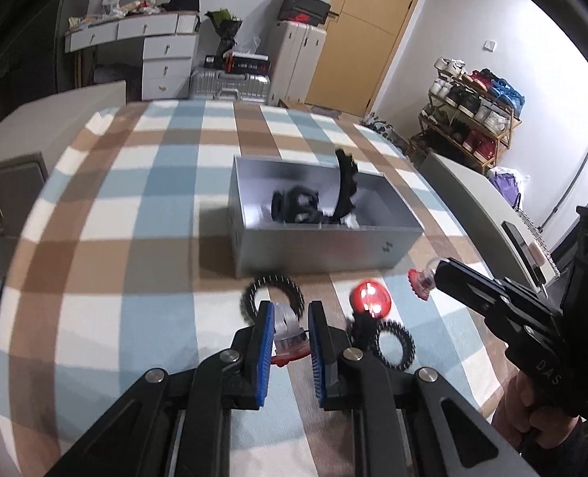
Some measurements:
Prompt: How much more distant than the point at (x=129, y=87) is the point at (x=405, y=131)?
Response: About 0.75m further away.

Prompt: Work out how far the point at (x=360, y=273) is from the camera's viewpoint.
Response: Close to 0.25m.

Prompt: Which of the two, the point at (x=385, y=92) or the point at (x=107, y=346), is further from the camera?
Response: I think the point at (x=385, y=92).

Prompt: From this vantage point, how far off is the point at (x=332, y=80)?
Response: Close to 1.95m.

